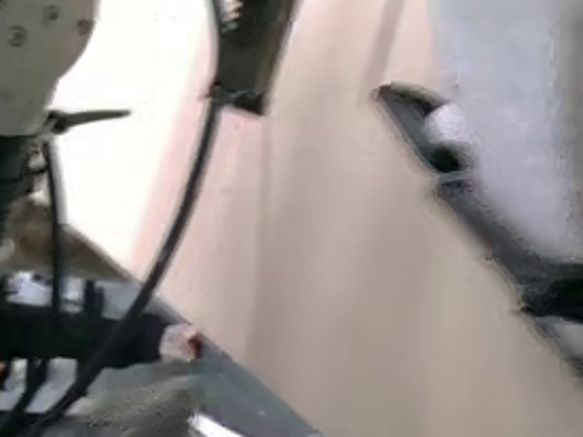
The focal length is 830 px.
In three-dimensional space, how far apart are the spot at pixel 250,292 and the spot at pixel 13,138 in centimetres? Answer: 8.3
Which one is deeper in the image, the spot at pixel 26,188 or the spot at pixel 415,269? Answer: spot at pixel 26,188
Tell me the distance from the camera to the spot at pixel 214,256. Report lengths in centimetres. Answer: 29.7
Quick one: how much further out is the spot at pixel 13,138 than the spot at pixel 288,7 in centimetres? Answer: 5.5
Looking at this photo, what's the depth of the spot at pixel 210,326 in centimetres? Answer: 29.0
dist the spot at pixel 210,326 to the spot at pixel 214,256 in centimetres? Answer: 2.5
How far from the camera would you say the spot at pixel 250,292 is in centimetres? Answer: 26.9
Estimate the distance that separates the spot at pixel 26,188 and the spot at pixel 288,7. Report lengths in centimetres. Answer: 11.3
